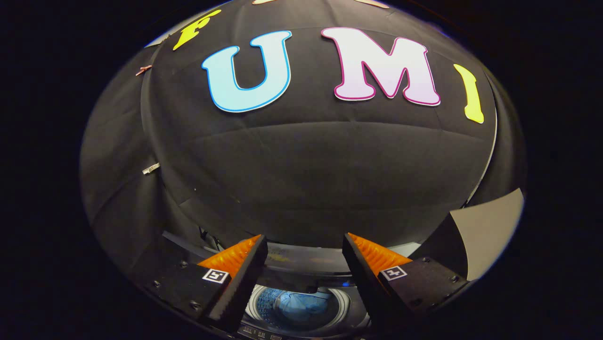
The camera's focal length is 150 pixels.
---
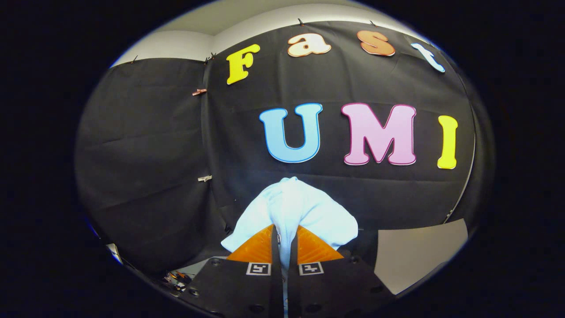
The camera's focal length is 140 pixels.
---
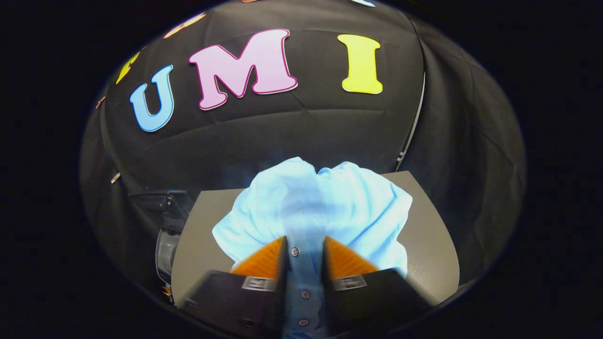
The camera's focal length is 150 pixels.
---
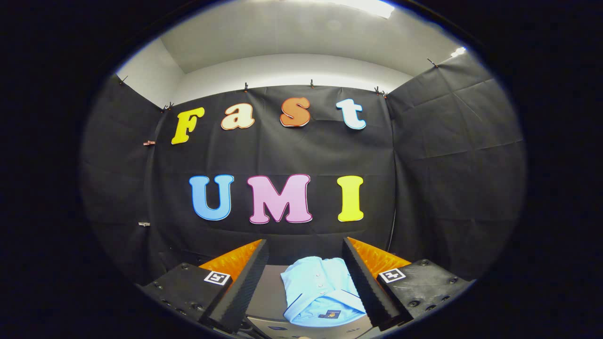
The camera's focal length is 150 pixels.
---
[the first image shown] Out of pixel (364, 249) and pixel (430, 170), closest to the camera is pixel (364, 249).
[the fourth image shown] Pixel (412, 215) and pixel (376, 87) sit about 117.1 cm from each other.
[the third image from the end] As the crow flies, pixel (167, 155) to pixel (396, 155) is 124.8 cm.
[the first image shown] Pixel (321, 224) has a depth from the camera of 65.4 cm.
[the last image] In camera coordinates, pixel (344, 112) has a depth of 91.4 cm.
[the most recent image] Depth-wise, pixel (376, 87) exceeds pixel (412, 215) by 28.1 cm.
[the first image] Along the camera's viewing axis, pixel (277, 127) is 43.5 cm out.
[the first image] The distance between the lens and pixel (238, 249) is 11.0 cm.
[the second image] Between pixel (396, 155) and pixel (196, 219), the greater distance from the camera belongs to pixel (196, 219).
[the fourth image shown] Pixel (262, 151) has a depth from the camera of 86.7 cm.
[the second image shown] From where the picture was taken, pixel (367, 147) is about 57.2 cm away.
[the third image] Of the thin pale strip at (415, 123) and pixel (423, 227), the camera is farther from the thin pale strip at (415, 123).
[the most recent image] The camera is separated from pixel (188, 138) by 84.0 cm.
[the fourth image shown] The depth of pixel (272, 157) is 86.6 cm.
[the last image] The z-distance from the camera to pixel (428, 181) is 66.5 cm.
